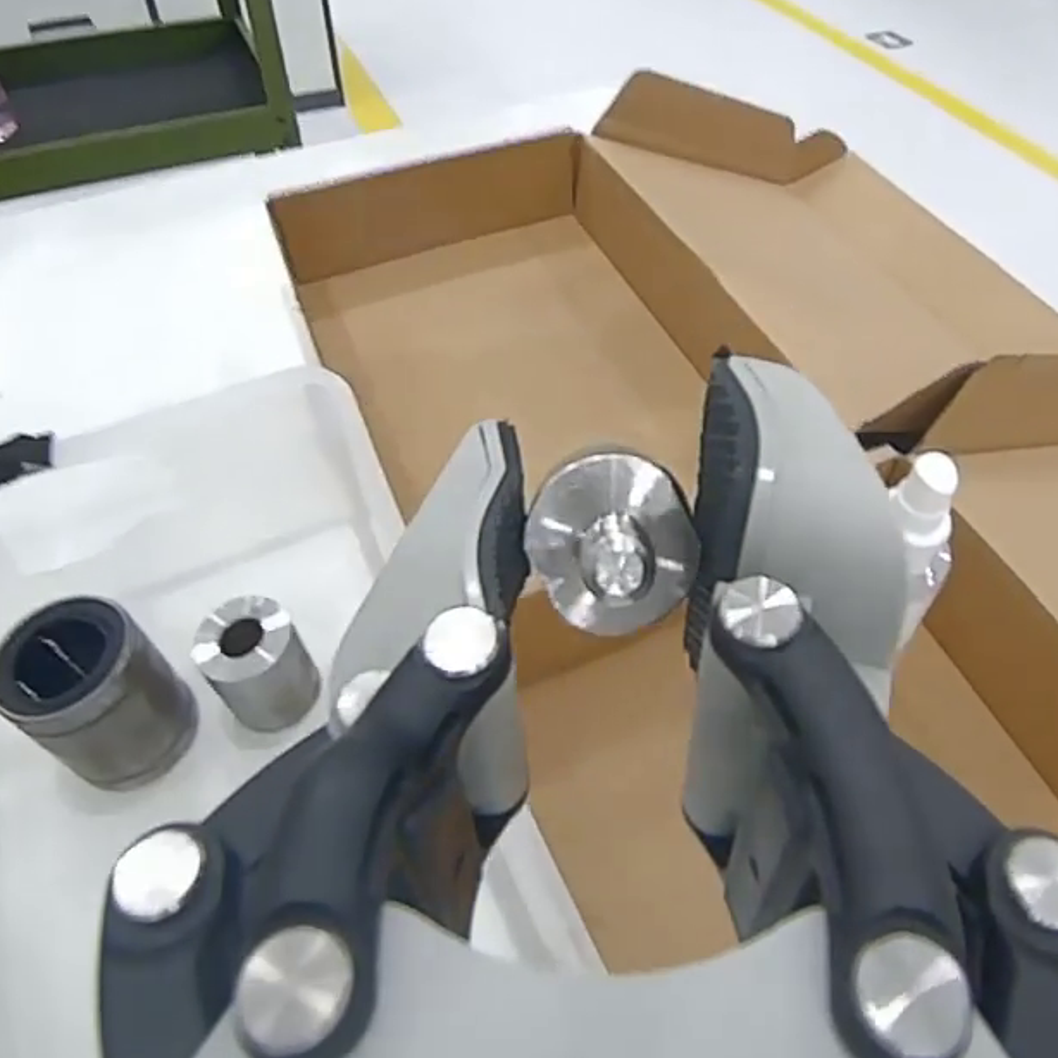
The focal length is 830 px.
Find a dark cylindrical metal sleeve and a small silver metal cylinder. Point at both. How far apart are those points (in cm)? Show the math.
Dark cylindrical metal sleeve: at (90, 700), depth ≈ 29.2 cm
Small silver metal cylinder: at (254, 664), depth ≈ 32.3 cm
Gap across the image ≈ 4.5 cm
Depth gap = 32.3 - 29.2 = 3.1 cm
Distance = √(gap across the image² + depth gap²) = √(4.5² + 3.1²) = 5.5 cm
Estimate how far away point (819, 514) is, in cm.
10.1
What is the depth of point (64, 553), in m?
0.361
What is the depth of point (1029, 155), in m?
2.006
